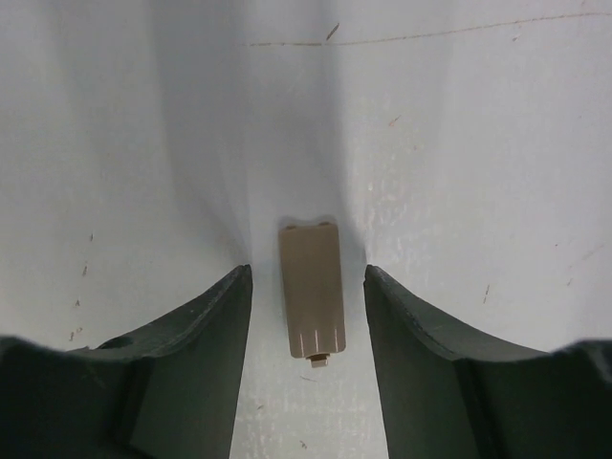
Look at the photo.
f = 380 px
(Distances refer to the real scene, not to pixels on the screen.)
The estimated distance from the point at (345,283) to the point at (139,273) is 8 cm.
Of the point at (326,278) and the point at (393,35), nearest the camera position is the point at (393,35).
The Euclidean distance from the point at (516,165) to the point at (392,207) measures 5 cm.
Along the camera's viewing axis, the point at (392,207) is 15 cm out.
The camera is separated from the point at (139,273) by 15 cm.
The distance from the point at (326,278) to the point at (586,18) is 14 cm.
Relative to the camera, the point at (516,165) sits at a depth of 15 cm.
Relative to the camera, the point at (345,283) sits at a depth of 16 cm.
